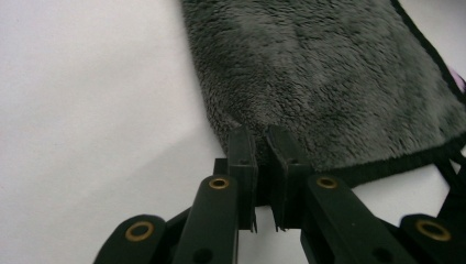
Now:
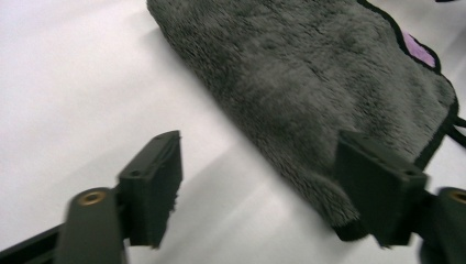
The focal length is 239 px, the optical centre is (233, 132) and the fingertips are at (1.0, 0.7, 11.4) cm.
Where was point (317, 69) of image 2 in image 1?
[302, 34]
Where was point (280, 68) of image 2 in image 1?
[261, 18]
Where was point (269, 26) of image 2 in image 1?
out of view
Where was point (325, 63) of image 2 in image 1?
[317, 32]
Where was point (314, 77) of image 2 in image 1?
[294, 40]
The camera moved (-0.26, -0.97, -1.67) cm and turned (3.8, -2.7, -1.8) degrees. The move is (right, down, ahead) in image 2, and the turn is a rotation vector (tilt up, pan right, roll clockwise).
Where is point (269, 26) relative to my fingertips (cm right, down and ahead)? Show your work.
In image 1: out of view, so can't triangulate
Depth ≈ 17.2 cm
Right of the camera = (x - centre x) × depth / focal length = (269 - 233) × 17.2 / 239 = 2.6 cm
Down from the camera = (y - centre y) × depth / focal length = (26 - 132) × 17.2 / 239 = -7.6 cm
Offset = (right, down, depth) - fingertips = (2.6, -7.6, 17.2) - (1.0, 0.7, 11.4) = (1.6, -8.3, 5.8) cm
Between the fingers? no
